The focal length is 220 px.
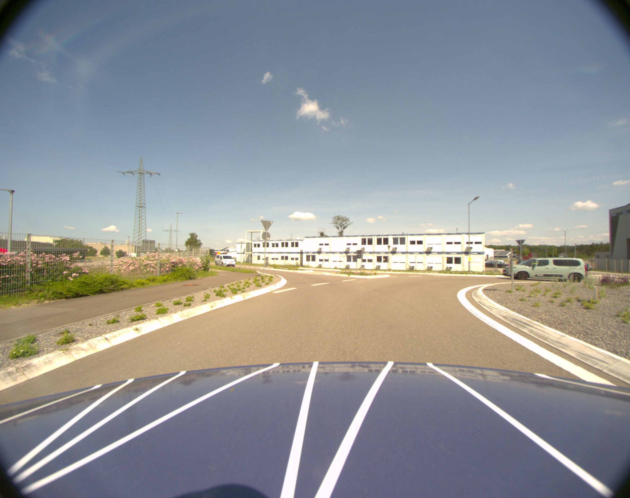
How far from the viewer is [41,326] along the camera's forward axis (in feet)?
15.7

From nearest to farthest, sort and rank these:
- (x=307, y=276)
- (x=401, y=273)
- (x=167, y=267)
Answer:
(x=167, y=267) → (x=307, y=276) → (x=401, y=273)

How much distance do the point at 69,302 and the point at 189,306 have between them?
3.62 m

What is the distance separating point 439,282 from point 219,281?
1350 cm

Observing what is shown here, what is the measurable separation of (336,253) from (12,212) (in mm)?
32651

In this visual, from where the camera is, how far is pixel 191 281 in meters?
13.0

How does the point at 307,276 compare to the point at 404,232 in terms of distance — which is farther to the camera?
the point at 404,232

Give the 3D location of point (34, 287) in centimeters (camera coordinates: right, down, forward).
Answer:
(-860, 110, 677)

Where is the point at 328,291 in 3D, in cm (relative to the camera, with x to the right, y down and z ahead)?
(54, 182, 1009)

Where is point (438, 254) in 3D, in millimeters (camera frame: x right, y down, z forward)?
(17818, 495, 32198)

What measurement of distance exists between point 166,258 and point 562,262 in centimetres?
2788

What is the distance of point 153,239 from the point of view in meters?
44.7

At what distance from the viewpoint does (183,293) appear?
9133 mm

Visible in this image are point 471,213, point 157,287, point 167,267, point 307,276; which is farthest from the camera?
point 471,213

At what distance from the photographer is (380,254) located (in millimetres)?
35152

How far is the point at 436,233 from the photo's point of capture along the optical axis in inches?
1277

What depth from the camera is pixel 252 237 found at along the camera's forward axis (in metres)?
59.4

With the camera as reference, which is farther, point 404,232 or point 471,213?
point 404,232

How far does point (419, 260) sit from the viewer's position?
109 feet

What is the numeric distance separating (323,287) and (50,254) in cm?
1001

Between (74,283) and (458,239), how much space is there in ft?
122

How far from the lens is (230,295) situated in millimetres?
9024
